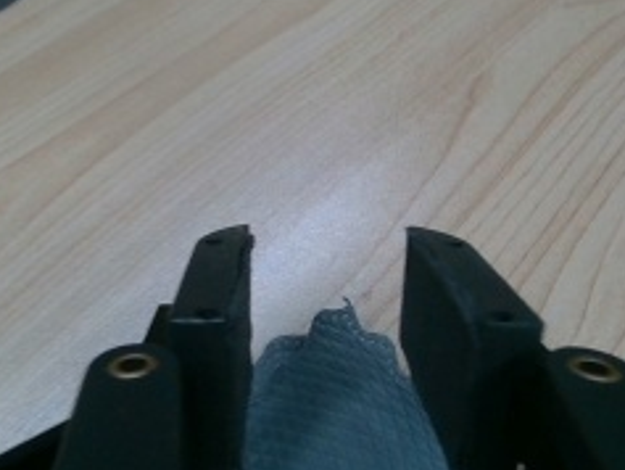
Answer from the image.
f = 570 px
In this picture, how far from the camera is the point at 610,167? Answer in cm. Number only.
16.5
For this image, is the camera closer to the point at 301,394 or not, when compared with the point at 38,62? Answer yes or no.
Yes
The point at 196,199 — depth? Answer in cm. Number only.
15.3
What depth does the camera see the point at 201,128 at? Answer in cm. Number only.
16.4
Quick check: how far is the point at 301,394 from the point at 391,204? Answer in cm. Number only.
6.3
Estimate, in the real 3D scene, the distance from the point at 201,128 to the point at 196,199. Answer in cm. Number only.
2.4
Tell me the distance from the camera to the point at 344,69. Answer in cm. Number only.
17.7
